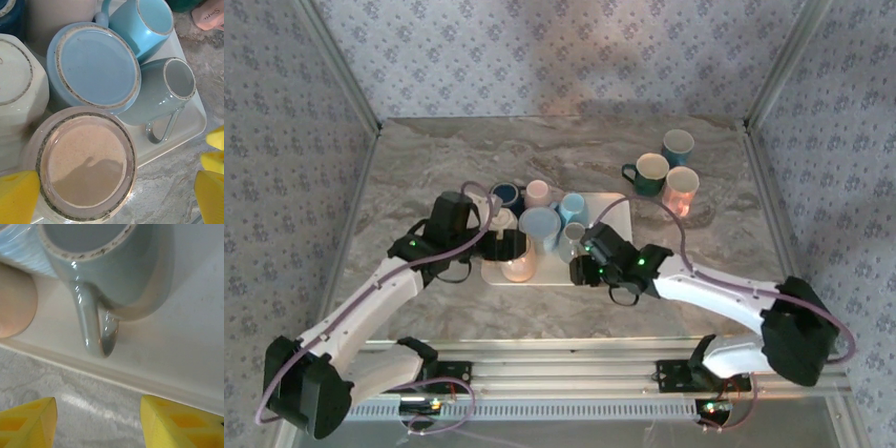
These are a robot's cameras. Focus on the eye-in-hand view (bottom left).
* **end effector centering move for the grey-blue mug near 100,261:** right: 1 millimetre, then up: 68 millimetres
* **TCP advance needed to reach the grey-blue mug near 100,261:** 14 millimetres
